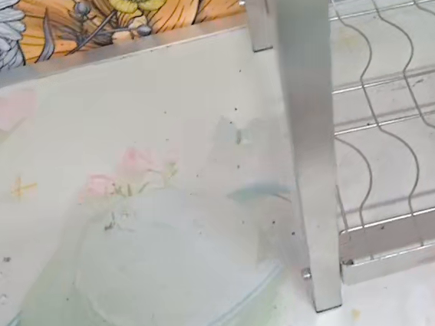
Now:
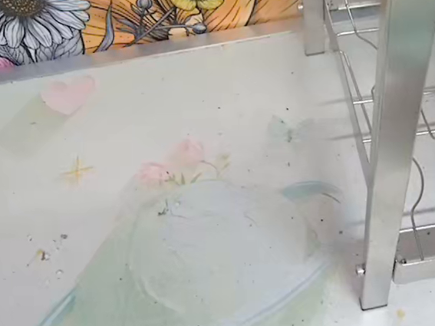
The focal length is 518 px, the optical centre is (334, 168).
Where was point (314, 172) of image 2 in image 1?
[265, 173]
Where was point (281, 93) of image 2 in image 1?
[229, 92]
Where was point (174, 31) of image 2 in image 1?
[118, 35]
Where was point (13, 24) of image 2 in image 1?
out of view
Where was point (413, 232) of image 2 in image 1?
[362, 230]
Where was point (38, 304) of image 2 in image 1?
out of view
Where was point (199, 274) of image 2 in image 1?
[149, 288]
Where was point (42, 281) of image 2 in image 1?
out of view
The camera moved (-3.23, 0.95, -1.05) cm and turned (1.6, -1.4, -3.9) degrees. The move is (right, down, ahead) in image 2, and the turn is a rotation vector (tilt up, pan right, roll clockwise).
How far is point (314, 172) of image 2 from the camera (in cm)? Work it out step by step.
In image 1: (265, 173)
Lens distortion: small
Without the rotation = (265, 173) rotated by (-1.6, 1.4, 3.9) degrees = (277, 183)
Shift in x = 277 - 314 = -37 px
Pixels from centre = 277 - 334 = -57 px
Depth = (focal length * move right - pixels from centre * move ahead) / shift = (518 * (-3.23) - (-57) * (-1.05)) / (-37) = (-1673.14 - 59.85) / (-37) = -1732.99 / (-37) = 46.8 cm
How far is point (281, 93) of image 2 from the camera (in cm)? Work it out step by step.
In image 1: (229, 92)
Lens distortion: small, but non-square pixels can throw off triangulation
Estimated depth ≈ 51.7 cm
